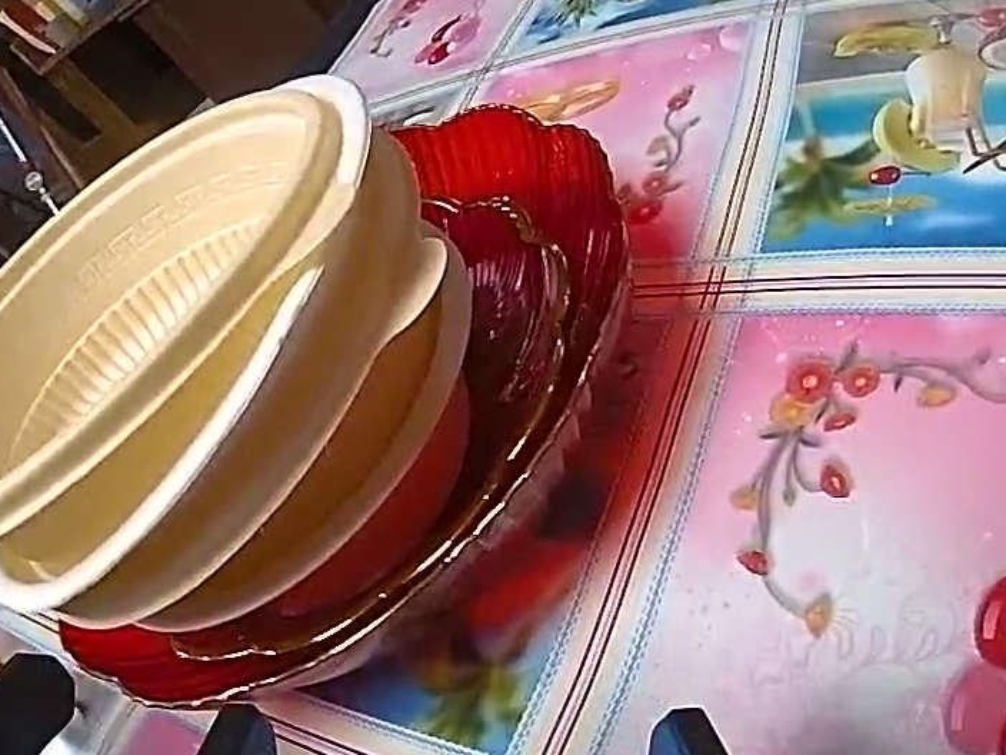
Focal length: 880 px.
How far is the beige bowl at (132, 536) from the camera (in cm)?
16.2
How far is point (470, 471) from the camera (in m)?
0.198
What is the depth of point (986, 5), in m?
0.226
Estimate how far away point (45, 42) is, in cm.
173.5
